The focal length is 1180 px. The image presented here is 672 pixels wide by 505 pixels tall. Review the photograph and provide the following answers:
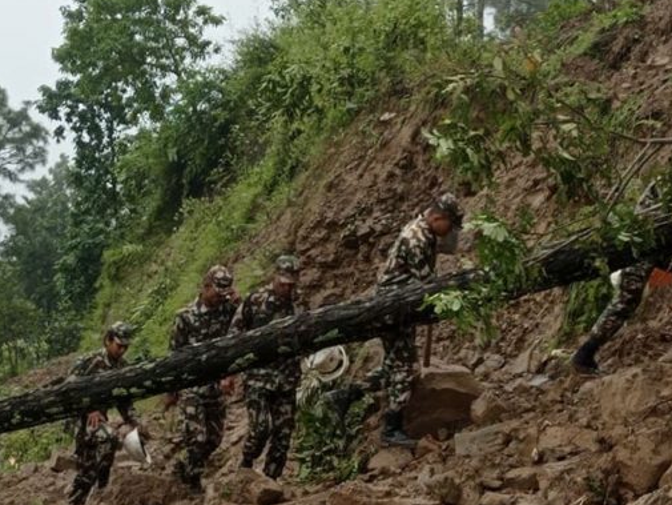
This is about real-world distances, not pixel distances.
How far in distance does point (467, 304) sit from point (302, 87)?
1052 cm

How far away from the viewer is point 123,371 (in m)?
8.17

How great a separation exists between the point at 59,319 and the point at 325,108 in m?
14.3

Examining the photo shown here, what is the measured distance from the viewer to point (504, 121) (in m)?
6.49

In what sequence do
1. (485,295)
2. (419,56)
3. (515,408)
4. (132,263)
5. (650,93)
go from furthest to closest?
(132,263), (419,56), (650,93), (515,408), (485,295)

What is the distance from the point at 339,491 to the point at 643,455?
202 centimetres

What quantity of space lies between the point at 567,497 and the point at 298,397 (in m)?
3.66

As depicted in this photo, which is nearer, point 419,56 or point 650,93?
point 650,93

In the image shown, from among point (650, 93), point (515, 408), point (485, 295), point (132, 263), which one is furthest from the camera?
point (132, 263)

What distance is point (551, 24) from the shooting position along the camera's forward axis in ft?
49.2

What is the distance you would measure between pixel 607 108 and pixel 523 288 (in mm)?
5426

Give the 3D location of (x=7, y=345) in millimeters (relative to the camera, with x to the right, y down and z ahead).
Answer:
(-7362, 2076, 26630)

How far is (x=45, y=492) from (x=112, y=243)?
526 inches

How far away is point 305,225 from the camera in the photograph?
1401 centimetres

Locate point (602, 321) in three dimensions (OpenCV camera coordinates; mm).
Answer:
(1897, 492, 8365)

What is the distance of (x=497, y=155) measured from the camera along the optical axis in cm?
669

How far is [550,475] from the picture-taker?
6908mm

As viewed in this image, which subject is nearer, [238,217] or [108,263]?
[238,217]

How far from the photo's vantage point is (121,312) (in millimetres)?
20307

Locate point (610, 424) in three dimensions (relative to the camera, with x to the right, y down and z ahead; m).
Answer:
(1.67, 1.05, 7.19)

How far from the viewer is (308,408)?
956cm

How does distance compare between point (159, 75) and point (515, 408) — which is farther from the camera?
point (159, 75)

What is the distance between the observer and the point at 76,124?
93.7 feet
